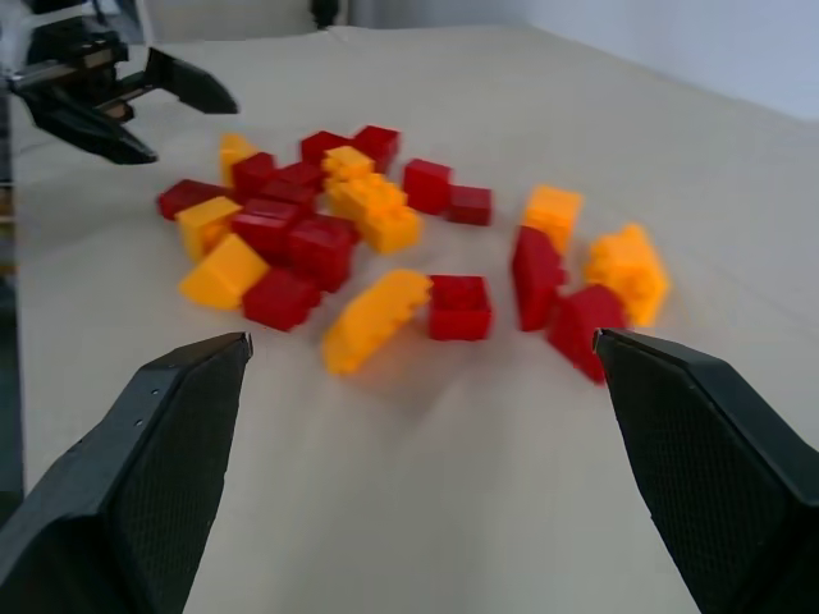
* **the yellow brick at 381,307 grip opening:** 2.5 cm
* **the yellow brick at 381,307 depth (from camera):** 24.1 cm
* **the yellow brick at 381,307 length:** 6.5 cm
